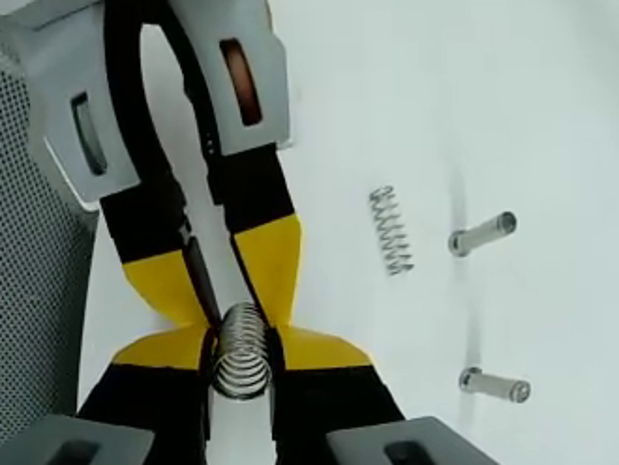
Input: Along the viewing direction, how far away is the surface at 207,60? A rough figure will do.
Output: Maybe 4 inches.
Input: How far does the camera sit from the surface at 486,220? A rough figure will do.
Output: 10 inches or so.
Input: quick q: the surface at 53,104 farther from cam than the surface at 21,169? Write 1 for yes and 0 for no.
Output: 0
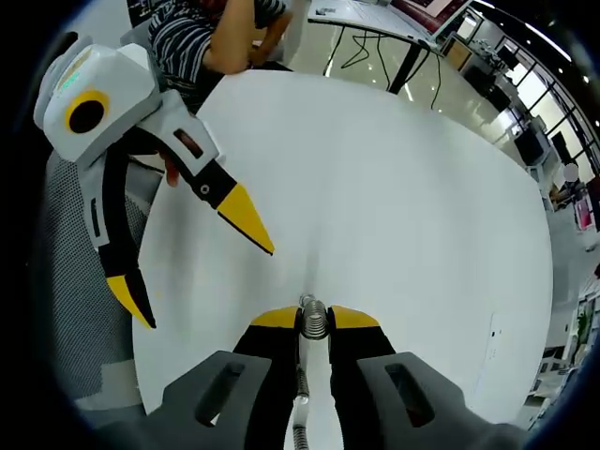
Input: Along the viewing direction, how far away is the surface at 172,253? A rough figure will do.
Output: Maybe 8 inches.
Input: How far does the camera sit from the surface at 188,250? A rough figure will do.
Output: 8 inches or so.
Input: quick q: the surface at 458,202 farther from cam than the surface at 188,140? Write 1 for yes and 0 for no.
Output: 1
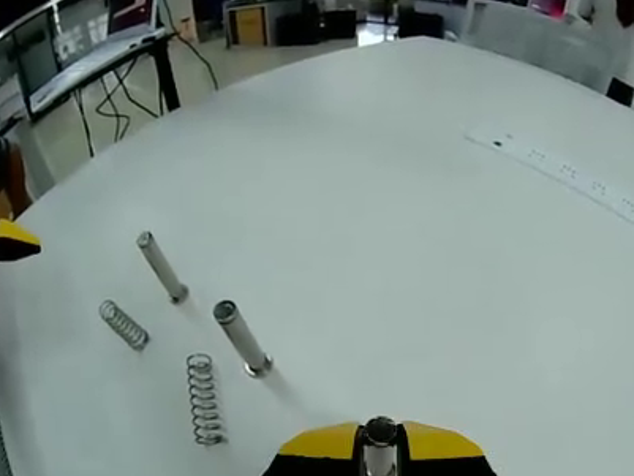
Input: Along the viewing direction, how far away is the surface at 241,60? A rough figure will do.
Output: Maybe 142 inches.
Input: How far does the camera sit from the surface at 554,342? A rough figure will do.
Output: 7 inches or so.
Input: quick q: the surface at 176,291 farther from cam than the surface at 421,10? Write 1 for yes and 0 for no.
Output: 0
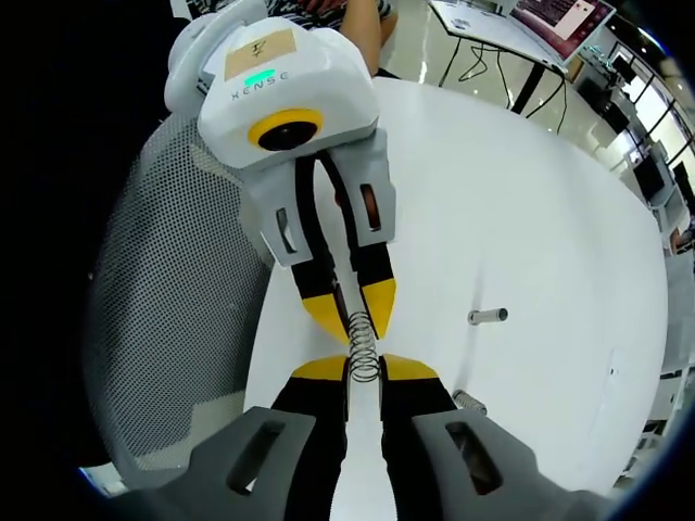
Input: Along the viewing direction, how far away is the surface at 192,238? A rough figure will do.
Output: Maybe 7 inches.
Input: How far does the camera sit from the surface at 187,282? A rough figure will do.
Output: 7 inches or so.
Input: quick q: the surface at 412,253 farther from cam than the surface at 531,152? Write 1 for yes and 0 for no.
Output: 0
